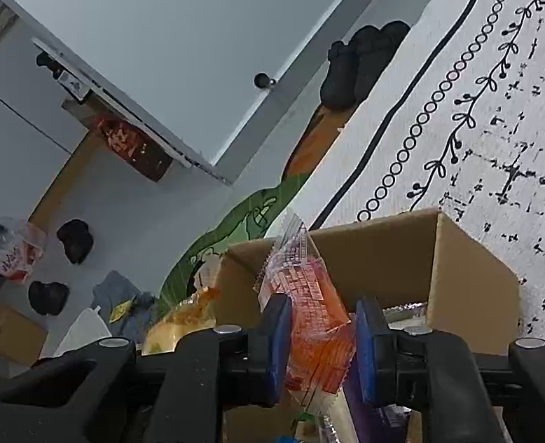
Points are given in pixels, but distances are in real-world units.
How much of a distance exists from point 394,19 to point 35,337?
1.56m

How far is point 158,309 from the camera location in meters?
1.34

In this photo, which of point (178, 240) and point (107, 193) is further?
point (107, 193)

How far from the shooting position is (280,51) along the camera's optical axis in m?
1.38

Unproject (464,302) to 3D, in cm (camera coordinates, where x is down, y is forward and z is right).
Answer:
(3.4, 20.2, 7.7)

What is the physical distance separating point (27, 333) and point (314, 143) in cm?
120.4

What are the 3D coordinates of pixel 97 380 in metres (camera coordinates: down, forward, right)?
(0.026, 0.079, -0.029)

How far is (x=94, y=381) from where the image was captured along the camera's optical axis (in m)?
0.08

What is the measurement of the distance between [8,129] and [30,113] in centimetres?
12.6

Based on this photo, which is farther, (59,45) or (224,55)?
(224,55)

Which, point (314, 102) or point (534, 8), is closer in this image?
point (534, 8)

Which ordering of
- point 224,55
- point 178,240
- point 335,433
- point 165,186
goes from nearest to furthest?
point 335,433 → point 224,55 → point 178,240 → point 165,186

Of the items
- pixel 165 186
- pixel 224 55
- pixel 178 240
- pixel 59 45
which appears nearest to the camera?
pixel 59 45

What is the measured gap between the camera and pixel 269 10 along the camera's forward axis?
1317mm

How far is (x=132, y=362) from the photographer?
9.1 cm

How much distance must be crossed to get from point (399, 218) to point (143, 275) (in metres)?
1.34

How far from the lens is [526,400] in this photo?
0.08 m

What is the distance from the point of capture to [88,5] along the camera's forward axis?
1101 mm

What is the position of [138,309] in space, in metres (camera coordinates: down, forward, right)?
(0.242, 1.389, -0.368)

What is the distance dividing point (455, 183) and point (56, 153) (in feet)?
7.58

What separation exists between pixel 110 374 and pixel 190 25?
1276 mm

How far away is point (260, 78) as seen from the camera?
135.9 centimetres

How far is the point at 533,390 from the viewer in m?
0.07
